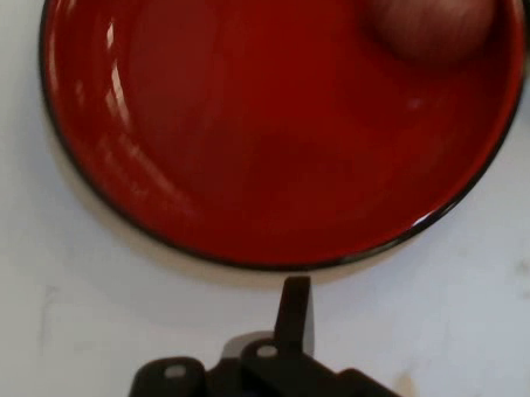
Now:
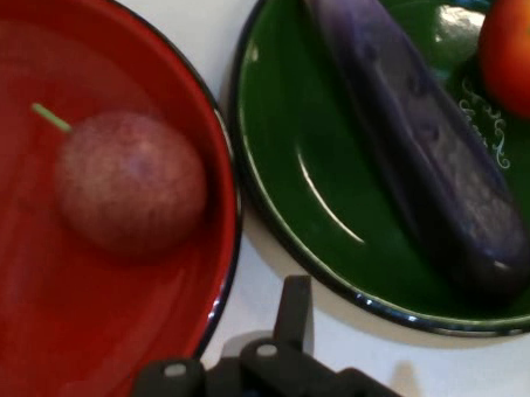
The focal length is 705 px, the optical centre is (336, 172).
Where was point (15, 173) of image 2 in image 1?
[319, 8]
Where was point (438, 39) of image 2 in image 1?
out of view
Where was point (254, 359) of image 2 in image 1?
on the gripper
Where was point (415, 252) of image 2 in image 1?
out of view
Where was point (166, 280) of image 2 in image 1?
[453, 92]
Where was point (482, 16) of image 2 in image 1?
out of view
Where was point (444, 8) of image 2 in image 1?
out of view
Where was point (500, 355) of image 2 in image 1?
out of view
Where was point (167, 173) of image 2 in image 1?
out of view
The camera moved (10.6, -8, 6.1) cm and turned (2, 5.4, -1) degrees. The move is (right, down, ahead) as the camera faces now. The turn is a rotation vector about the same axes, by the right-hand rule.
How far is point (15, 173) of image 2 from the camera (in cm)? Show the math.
Match in image 1: (319, 8)
Lens distortion: small
Without the rotation = (319, 8) rotated by (-2, -5.4, 1) degrees = (255, 32)
Disparity in x = 255 - 15 = 240 px
Pixels from centre = 255 - 336 = -81 px
Depth = (focal length * move right - pixels from centre * move ahead) / disparity = (705 * 10.6 - (-81) * 6.1) / 240 = (7473 - (-494.1)) / 240 = 7967.1 / 240 = 33.2 cm
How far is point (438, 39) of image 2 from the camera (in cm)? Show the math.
Match in image 1: out of view, so can't triangulate
Depth by eye ≈ 38.8 cm
